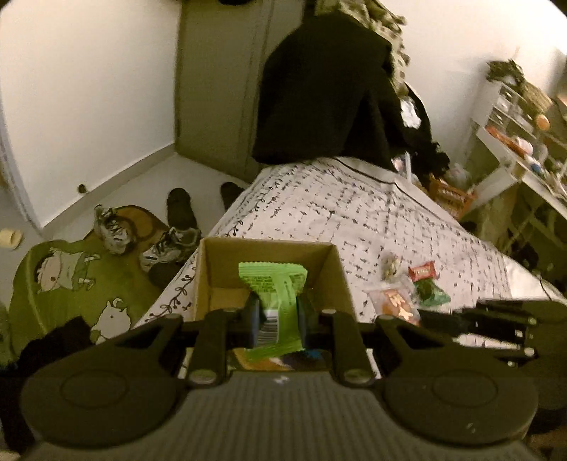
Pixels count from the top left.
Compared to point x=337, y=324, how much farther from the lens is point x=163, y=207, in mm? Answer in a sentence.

The front-to-back separation from point x=337, y=324 back to point x=163, y=207 is 1029 millimeters.

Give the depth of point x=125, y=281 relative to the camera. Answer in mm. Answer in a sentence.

Point x=125, y=281 is at a depth of 811 millimeters.

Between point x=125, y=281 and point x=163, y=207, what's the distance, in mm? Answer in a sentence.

The segment joining point x=125, y=281 and point x=163, y=207 has a length of 425 millimeters.

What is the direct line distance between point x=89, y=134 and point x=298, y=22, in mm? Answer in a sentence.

The segment joining point x=89, y=134 and point x=298, y=22 has a length of 999 millimeters.

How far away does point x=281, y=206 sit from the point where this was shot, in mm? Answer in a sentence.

Point x=281, y=206 sits 472 millimeters from the camera.

